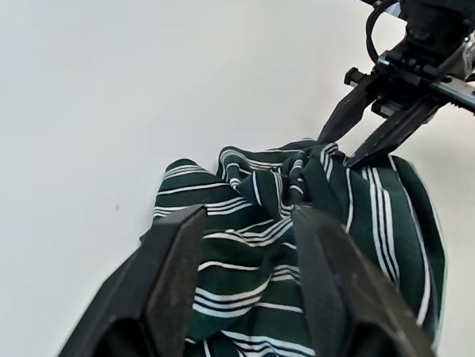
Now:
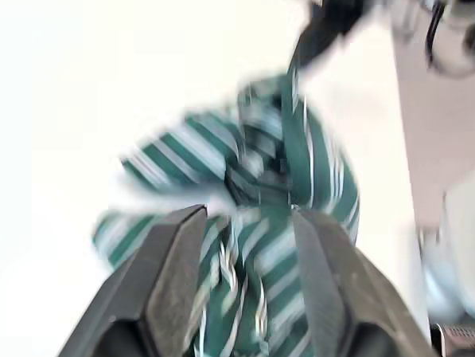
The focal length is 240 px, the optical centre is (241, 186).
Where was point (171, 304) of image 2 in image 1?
on the gripper
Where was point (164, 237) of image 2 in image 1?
on the gripper
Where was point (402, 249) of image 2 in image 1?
out of view
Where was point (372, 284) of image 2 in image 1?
on the gripper
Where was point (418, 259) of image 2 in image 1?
out of view
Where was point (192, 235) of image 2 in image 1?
on the gripper
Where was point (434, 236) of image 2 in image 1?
out of view
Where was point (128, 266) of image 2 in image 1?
on the gripper
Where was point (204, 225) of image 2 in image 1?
on the gripper
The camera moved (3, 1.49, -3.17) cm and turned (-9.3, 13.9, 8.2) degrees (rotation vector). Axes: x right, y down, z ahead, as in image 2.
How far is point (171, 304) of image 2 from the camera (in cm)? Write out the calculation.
Same point in image 1: it moves with the camera, so can't triangulate
Depth by eye ≈ 6.4 cm
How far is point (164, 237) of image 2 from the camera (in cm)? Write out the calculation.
Same point in image 1: it moves with the camera, so can't triangulate
Depth by eye ≈ 7.0 cm
